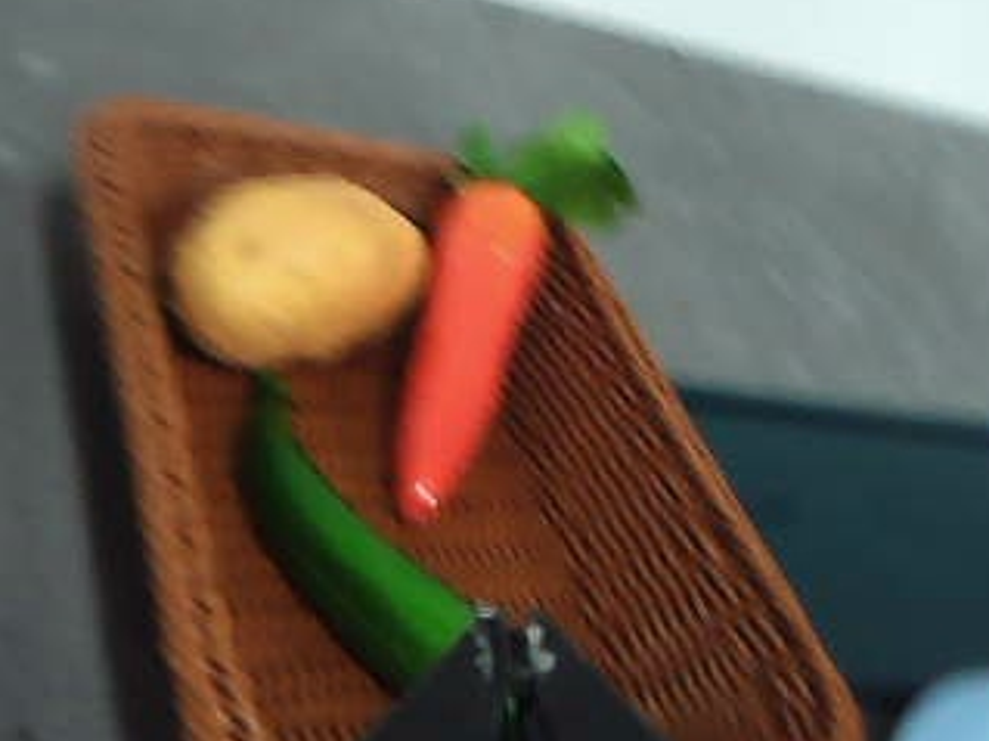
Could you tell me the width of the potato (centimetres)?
6.4 cm
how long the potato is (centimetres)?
9.1 cm
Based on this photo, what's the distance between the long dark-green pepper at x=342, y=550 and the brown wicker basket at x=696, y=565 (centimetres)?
11.4 cm
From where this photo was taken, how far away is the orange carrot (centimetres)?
47.7 cm
